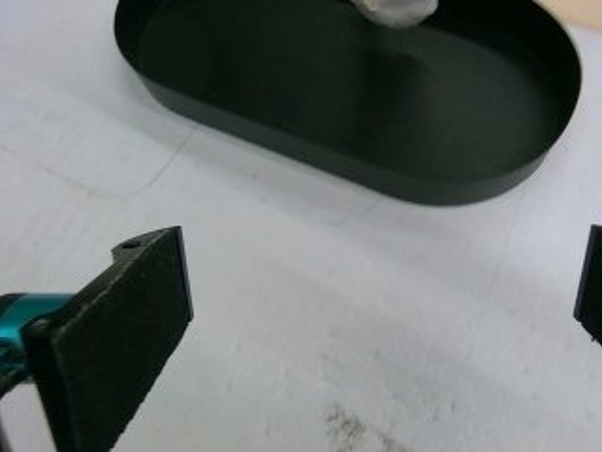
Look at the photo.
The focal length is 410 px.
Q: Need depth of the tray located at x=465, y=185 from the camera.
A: 20 centimeters.
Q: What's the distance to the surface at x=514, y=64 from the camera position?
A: 26 centimeters.
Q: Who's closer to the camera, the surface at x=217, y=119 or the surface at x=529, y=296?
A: The surface at x=529, y=296.
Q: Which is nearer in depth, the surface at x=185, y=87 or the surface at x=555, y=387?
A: The surface at x=555, y=387.
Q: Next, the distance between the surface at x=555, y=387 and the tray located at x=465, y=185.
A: 10 centimeters.
